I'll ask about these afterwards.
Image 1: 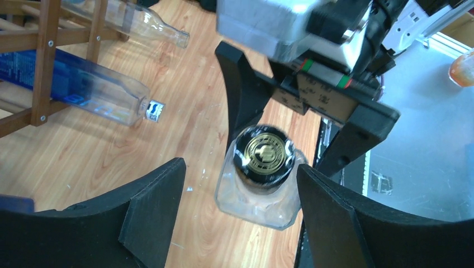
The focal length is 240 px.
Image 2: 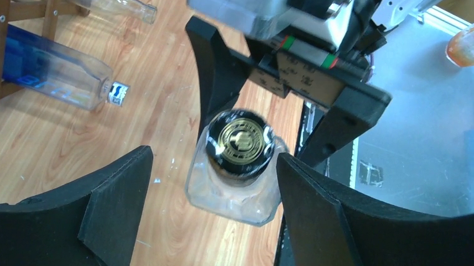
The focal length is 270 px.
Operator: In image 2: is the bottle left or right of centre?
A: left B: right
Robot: A: left
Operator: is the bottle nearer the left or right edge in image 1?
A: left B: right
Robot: A: left
